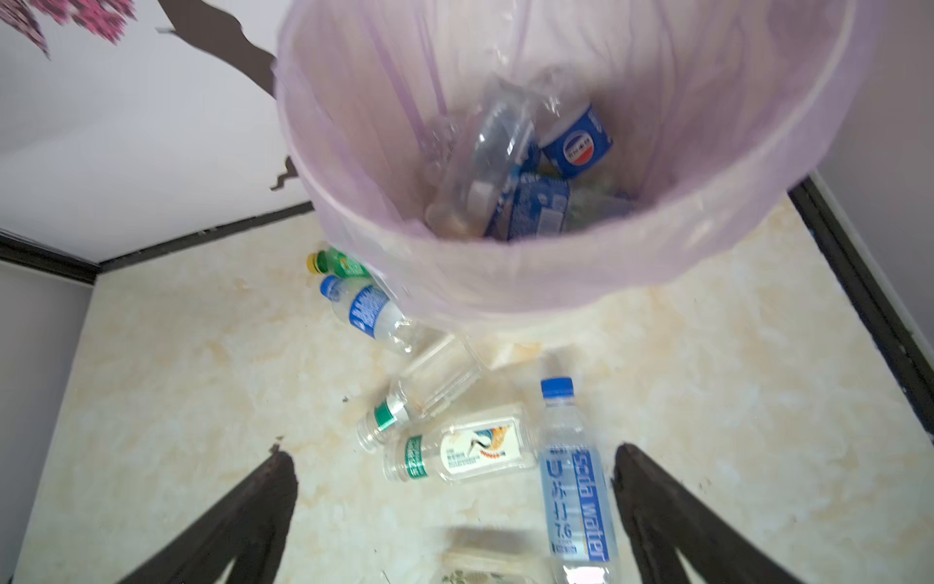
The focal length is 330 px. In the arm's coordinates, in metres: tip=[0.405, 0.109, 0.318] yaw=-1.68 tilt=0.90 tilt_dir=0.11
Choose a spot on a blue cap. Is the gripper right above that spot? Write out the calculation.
Blue cap: at (559, 386)
Where the gripper would land: (518, 437)
Offset right in the picture ≈ 0.043 m
Offset up in the picture ≈ 0.044 m
Picture right, in the arm's axes = (cos(yaw), sin(yaw)) = (cos(-1.68), sin(-1.68)) = (-0.109, -0.994)
Picture up, in the arm's axes = (-sin(yaw), cos(yaw)) = (0.994, -0.109)
Move = offset right × picture right + offset up × picture up = 0.043 × (-0.109, -0.994) + 0.044 × (0.994, -0.109) = (0.039, -0.048) m
New position = tip + move = (0.405, 0.109) + (0.039, -0.048) = (0.444, 0.061) m
Length of the move = √(0.039² + (-0.048)²) = 0.062 m
Lined up (within 0.02 m)? 0.062 ≥ 0.02, so no
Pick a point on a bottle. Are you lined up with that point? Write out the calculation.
Bottle: at (582, 538)
Where the gripper would land: (518, 437)
Offset right in the picture ≈ 0.046 m
Offset up in the picture ≈ -0.074 m
Picture right, in the arm's axes = (cos(yaw), sin(yaw)) = (cos(-1.68), sin(-1.68)) = (-0.109, -0.994)
Picture up, in the arm's axes = (-sin(yaw), cos(yaw)) = (0.994, -0.109)
Move = offset right × picture right + offset up × picture up = 0.046 × (-0.109, -0.994) + (-0.074) × (0.994, -0.109) = (-0.079, -0.038) m
New position = tip + move = (0.405, 0.109) + (-0.079, -0.038) = (0.326, 0.071) m
Length of the move = √((-0.079)² + (-0.038)²) = 0.088 m
Lined up (within 0.02 m)? 0.088 ≥ 0.02, so no
